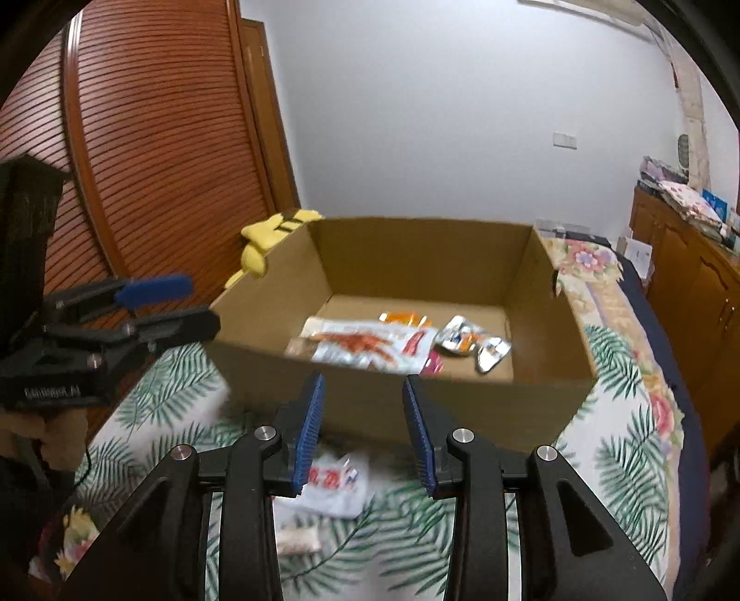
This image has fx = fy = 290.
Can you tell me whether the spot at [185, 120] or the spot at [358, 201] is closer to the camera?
the spot at [185, 120]
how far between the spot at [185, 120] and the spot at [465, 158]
about 158.2cm
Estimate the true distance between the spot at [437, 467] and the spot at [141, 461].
about 35.1cm
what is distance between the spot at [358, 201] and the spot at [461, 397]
about 206.4cm
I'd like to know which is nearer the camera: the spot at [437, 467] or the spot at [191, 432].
the spot at [437, 467]
